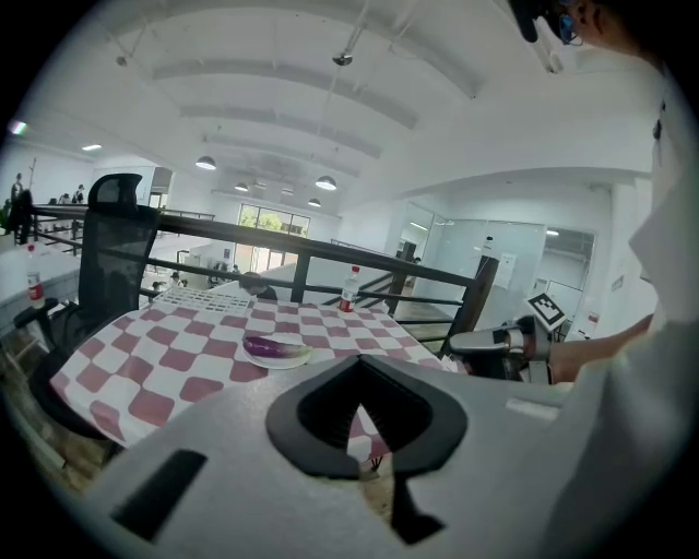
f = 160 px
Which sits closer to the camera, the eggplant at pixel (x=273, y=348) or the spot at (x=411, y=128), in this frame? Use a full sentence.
Of the eggplant at pixel (x=273, y=348) and the spot at (x=411, y=128), the lower depth value goes to the eggplant at pixel (x=273, y=348).

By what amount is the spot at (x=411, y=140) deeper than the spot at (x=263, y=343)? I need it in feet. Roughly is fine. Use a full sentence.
Along the optical axis, the spot at (x=411, y=140) lies beyond the spot at (x=263, y=343) by 8 feet.

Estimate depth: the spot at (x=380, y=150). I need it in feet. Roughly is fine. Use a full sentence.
The camera's distance to the spot at (x=380, y=150) comes out to 12 feet.

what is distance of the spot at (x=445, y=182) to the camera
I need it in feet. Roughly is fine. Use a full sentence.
The estimated depth of the spot at (x=445, y=182) from the camera is 7 feet.

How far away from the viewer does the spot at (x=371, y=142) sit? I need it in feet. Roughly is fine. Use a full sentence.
The spot at (x=371, y=142) has a depth from the camera of 12 feet.

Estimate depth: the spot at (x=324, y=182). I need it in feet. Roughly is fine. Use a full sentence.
The distance between the lens and the spot at (x=324, y=182) is 12 feet.

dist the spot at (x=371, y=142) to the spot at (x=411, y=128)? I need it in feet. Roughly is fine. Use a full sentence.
The direct distance between the spot at (x=371, y=142) and the spot at (x=411, y=128) works out to 4 feet.

